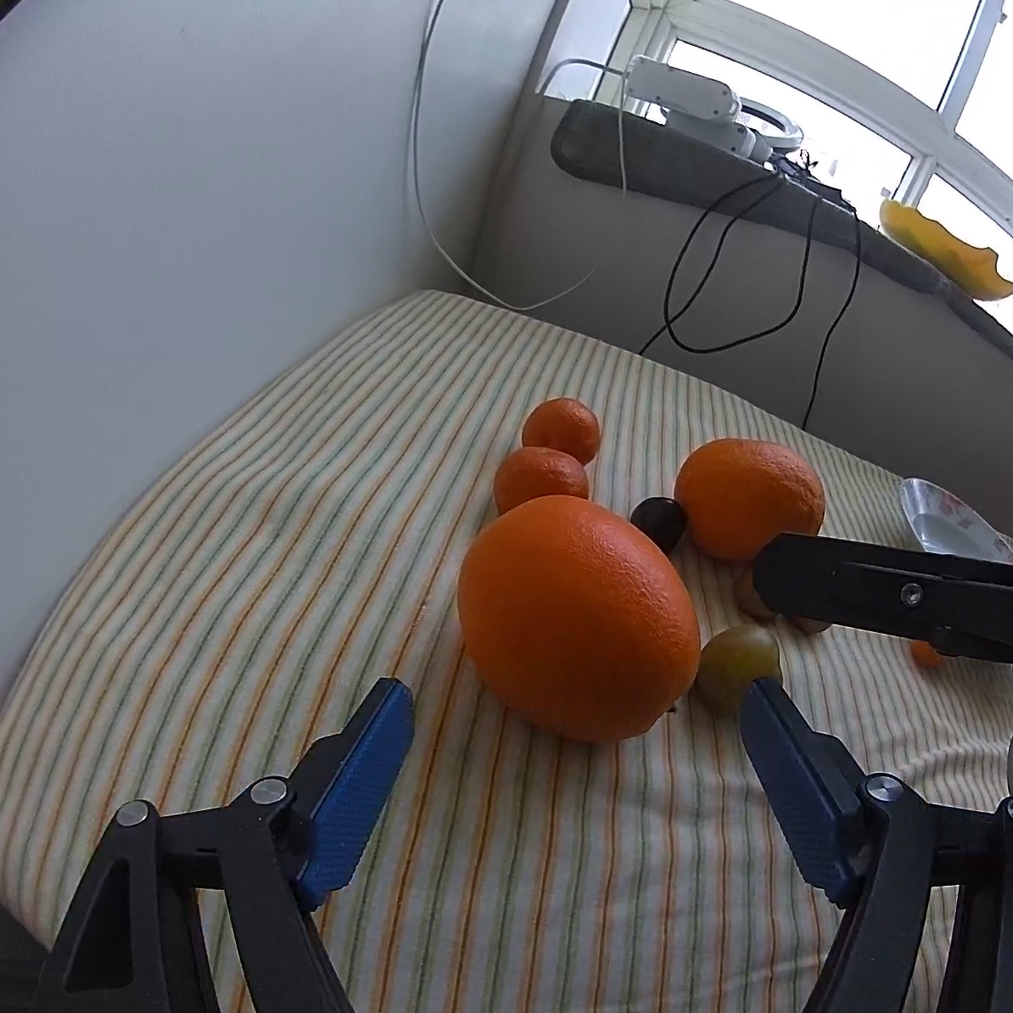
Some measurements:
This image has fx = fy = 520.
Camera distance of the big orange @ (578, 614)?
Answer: Approximately 129 mm.
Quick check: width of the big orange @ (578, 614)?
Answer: Best guess: 71 mm.
